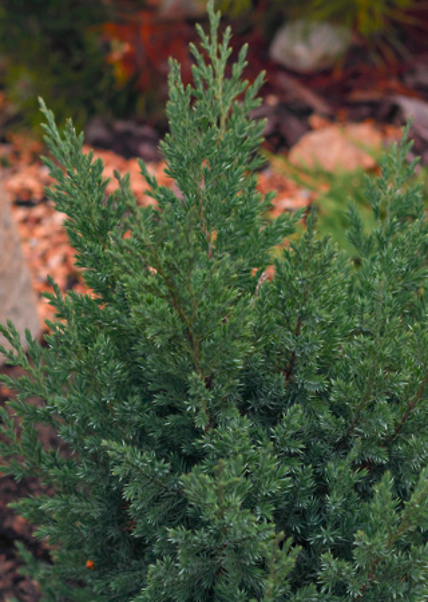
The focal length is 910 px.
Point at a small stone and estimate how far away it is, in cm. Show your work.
Position in the image: (309, 46)
Edge pixels: (269, 50), (351, 39)
Span in the image = sqrt((351 - 269)**2 + (50 - 39)**2) = 83 px
Physical span ~ 13.0 cm
Depth = focal length * physical span / span in the image = 910 * 13.0 / 83 = 142.5 cm
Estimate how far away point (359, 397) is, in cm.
76.2
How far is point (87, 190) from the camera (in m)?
0.779
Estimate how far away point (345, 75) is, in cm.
145.4
